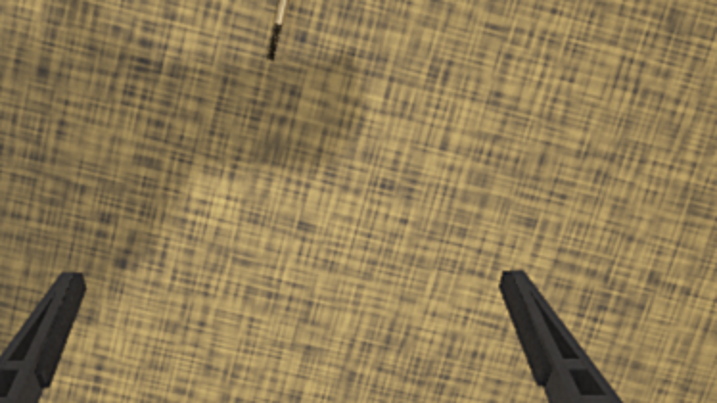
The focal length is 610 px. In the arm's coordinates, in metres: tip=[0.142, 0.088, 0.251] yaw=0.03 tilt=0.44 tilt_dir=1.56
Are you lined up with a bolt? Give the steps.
Bolt: at (278, 20)
Where the gripper would land: (285, 165)
Gap right in the image ≈ -0.004 m
Gap up in the image ≈ 0.075 m
Image right, in the arm's axes = (cos(yaw), sin(yaw)) = (cos(0.03), sin(0.03)) = (1.000, 0.030)
Image up, in the arm's axes = (-sin(yaw), cos(yaw)) = (-0.030, 1.000)
Move = gap right * image right + gap up * image up = -0.004 * (1.000, 0.030) + 0.075 * (-0.030, 1.000) = (-0.006, 0.075) m
Goal = tip + move = (0.142, 0.088) + (-0.006, 0.075) = (0.136, 0.163) m
Length of the move = sqrt((-0.006)^2 + 0.075^2) = 0.075 m
Lined up (within 0.02 m)? 0.075 >= 0.02, so no
